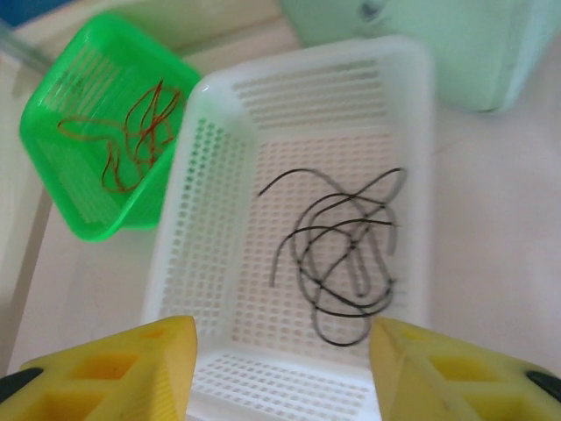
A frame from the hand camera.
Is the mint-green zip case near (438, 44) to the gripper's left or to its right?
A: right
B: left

A

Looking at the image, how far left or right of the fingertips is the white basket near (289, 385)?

0.008 m right.

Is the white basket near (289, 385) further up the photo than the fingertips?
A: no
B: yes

A

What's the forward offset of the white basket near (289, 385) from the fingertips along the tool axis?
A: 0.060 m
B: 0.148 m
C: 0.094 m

B

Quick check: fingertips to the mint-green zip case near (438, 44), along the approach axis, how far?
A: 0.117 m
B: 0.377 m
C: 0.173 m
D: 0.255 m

D

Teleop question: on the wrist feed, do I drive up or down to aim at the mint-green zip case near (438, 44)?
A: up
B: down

A

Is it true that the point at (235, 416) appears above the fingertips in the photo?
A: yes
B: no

B

